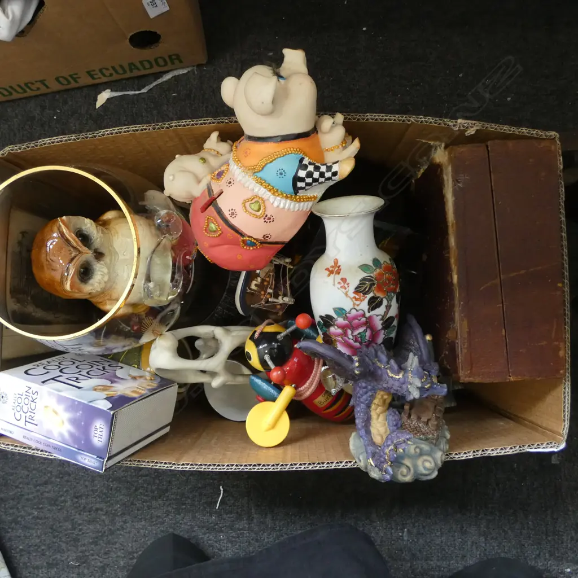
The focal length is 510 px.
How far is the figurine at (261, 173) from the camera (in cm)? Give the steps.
Opposite edges: (316, 91), (192, 231)
Real size: about 14.9 cm
Size in the image = sqrt((316 - 192)^2 + (231 - 91)^2) = 187 px
Depth = focal length * real size / size in the image = 510 * 14.9 / 187 = 40.6 cm
